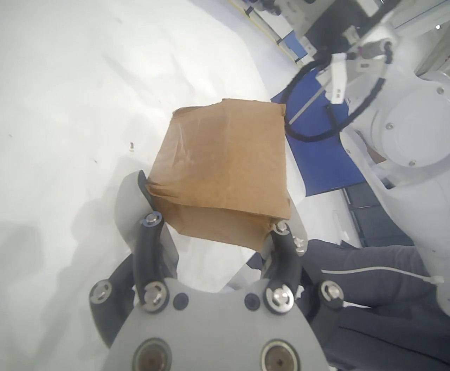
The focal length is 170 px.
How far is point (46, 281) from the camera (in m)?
0.116
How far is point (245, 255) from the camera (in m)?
0.273
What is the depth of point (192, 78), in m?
0.312
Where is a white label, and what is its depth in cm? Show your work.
Pixel: (338, 59)
Edges: (338, 53), (339, 103)
Apparent size = sqrt((339 - 338)**2 + (103 - 53)**2) = 50 px
True size ~ 3.6 cm
Depth = focal length * true size / apparent size = 170 * 3.6 / 50 = 12.2 cm
